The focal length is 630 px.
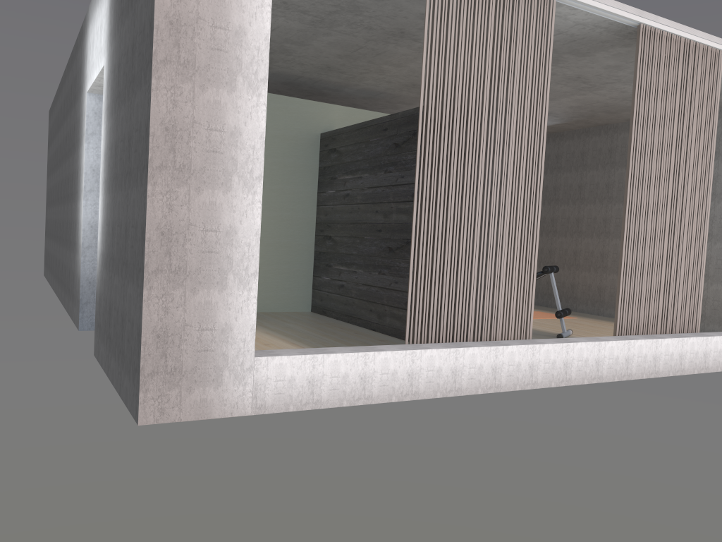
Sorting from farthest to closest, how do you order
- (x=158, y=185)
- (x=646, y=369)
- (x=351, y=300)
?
(x=351, y=300) > (x=646, y=369) > (x=158, y=185)

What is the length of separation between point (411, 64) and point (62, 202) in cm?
452

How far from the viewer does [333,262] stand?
711 cm

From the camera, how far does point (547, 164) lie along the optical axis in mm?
10035

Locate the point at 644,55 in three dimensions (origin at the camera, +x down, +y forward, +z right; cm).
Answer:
(-171, 495, 225)

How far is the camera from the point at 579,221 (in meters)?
9.45

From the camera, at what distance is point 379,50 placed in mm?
6124

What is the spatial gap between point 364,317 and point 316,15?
292cm

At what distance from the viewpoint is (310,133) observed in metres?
7.42

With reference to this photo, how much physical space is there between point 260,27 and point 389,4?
2067 mm

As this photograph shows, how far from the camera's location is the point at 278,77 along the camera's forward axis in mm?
7432

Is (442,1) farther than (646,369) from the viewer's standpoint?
No

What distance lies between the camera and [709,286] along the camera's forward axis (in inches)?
302

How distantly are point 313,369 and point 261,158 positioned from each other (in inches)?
46.6

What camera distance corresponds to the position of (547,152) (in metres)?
10.0

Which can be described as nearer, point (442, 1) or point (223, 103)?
point (223, 103)

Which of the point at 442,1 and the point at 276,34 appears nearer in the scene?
the point at 442,1

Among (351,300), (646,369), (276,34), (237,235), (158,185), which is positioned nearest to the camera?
(158,185)

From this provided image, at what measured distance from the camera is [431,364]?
3.88 meters

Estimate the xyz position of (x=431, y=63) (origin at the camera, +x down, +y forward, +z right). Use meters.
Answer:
(-1.32, 3.98, 0.45)

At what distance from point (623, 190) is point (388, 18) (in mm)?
5055

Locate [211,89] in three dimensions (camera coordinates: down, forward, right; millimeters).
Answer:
(-893, 3086, -740)

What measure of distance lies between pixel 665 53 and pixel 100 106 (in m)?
4.81
